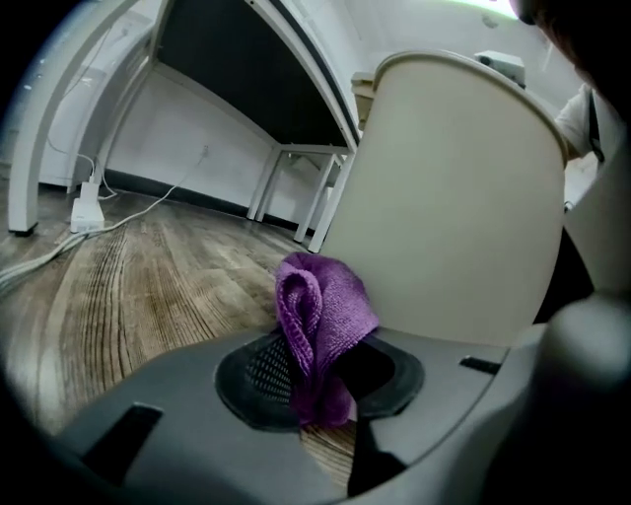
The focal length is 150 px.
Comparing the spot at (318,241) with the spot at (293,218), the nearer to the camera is the spot at (318,241).
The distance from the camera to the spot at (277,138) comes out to 106.4 centimetres.
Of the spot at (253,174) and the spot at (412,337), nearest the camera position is the spot at (412,337).
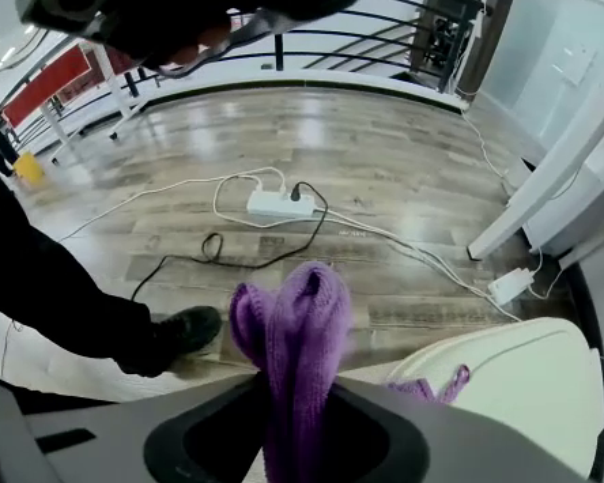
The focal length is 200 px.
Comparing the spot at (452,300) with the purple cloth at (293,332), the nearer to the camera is the purple cloth at (293,332).
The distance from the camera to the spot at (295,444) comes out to 6.7 centimetres.
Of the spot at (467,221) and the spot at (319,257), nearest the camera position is the spot at (319,257).
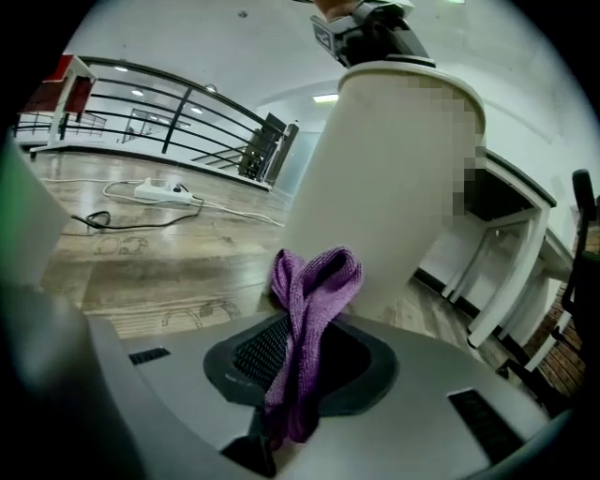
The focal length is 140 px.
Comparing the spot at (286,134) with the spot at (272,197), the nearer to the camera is the spot at (272,197).
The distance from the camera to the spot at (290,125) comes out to 209.5 centimetres.
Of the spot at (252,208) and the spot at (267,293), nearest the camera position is the spot at (267,293).
